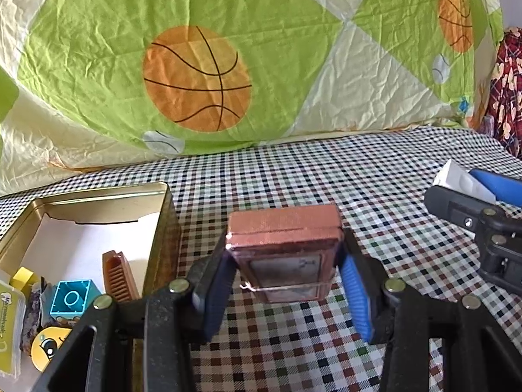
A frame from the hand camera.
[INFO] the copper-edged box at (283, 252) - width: 4.0 cm.
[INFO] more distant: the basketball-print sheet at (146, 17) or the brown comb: The basketball-print sheet.
